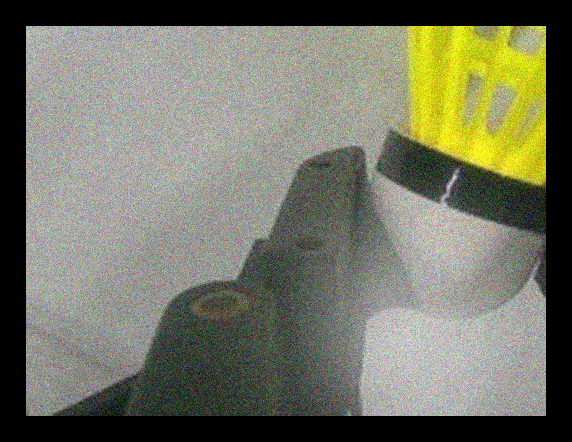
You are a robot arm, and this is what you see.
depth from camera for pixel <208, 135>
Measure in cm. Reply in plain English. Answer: In camera coordinates, pixel <208, 135> has a depth of 13.0 cm.
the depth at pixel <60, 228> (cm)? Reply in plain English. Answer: Seen from the camera, pixel <60, 228> lies at a depth of 13.4 cm.
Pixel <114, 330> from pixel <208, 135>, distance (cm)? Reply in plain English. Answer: distance from pixel <114, 330> to pixel <208, 135> is roughly 4.3 cm
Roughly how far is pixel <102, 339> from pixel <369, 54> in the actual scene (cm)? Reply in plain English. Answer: The distance separating pixel <102, 339> and pixel <369, 54> is roughly 7.6 cm.
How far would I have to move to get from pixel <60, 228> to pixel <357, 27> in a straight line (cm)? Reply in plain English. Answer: Measured in 3D, the distance from pixel <60, 228> to pixel <357, 27> is 6.8 cm.
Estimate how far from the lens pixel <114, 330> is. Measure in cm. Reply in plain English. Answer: Measured from the camera, pixel <114, 330> is 13.7 cm away.
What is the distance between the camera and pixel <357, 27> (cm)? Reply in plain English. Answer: In this image, the depth of pixel <357, 27> is roughly 12.6 cm.
